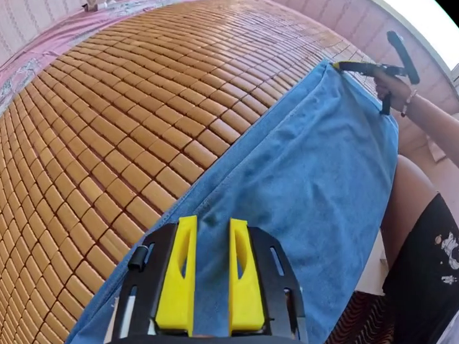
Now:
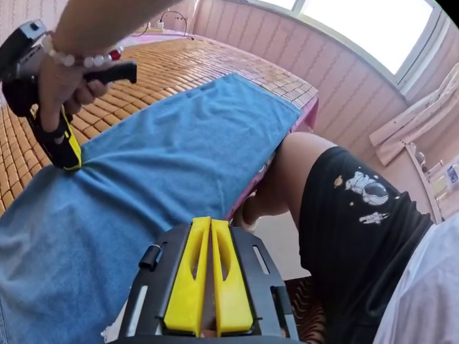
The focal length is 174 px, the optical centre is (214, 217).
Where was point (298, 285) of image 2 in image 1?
[373, 302]
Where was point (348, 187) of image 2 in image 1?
[442, 247]
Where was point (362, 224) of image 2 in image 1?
[441, 282]
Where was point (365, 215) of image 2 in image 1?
[445, 275]
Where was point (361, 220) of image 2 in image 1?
[442, 279]
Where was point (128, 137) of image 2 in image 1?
[272, 170]
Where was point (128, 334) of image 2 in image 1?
on the gripper
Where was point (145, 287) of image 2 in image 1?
on the gripper
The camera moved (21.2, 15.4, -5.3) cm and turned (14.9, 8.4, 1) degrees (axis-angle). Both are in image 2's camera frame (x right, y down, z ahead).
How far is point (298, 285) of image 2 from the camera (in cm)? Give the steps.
Match in image 1: (373, 302)
Lens distortion: too large to triangulate
Depth by eye ~ 38.3 cm
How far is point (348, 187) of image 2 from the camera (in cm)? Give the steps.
Match in image 1: (442, 247)
Lens distortion: too large to triangulate
Depth by eye ~ 25.6 cm
